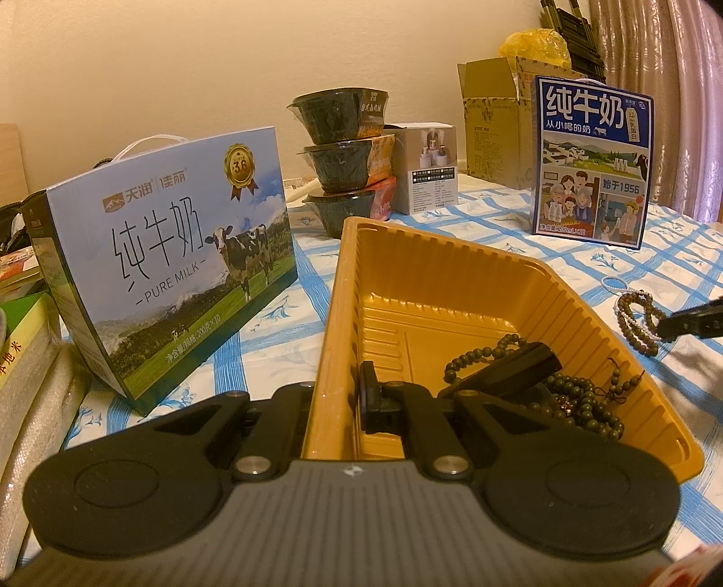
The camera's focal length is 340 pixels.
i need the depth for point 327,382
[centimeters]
Approximately 11.1 centimeters.
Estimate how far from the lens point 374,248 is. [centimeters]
Approximately 30.2 centimeters.
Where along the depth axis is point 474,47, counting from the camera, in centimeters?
Approximately 112.3 centimeters.
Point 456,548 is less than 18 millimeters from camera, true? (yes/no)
No.
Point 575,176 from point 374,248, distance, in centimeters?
Approximately 41.9 centimeters.
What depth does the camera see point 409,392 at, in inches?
Approximately 3.8 inches.
